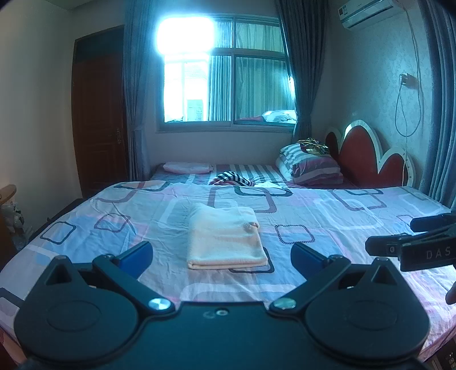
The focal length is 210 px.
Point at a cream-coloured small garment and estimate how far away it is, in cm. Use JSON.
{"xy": [225, 238], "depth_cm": 53.0}
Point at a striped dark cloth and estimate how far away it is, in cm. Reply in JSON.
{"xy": [232, 178], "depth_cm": 141.4}
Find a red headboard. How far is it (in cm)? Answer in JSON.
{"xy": [368, 159], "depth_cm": 151.6}
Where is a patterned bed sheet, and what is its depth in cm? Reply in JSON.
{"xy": [114, 211], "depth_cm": 67.9}
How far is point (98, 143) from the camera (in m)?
2.292
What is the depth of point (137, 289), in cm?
6.6
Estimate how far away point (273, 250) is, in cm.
52.9
